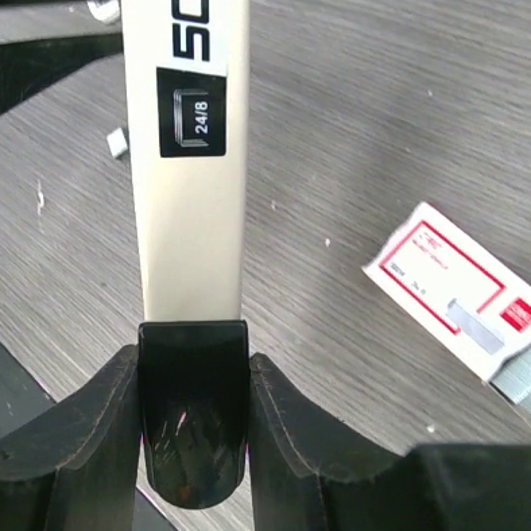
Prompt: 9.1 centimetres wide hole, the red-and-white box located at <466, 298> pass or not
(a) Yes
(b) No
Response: a

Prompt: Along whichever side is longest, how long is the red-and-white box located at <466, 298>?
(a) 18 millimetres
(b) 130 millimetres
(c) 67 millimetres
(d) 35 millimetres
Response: c

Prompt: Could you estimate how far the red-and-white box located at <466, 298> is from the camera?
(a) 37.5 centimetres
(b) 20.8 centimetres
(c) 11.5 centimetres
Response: b

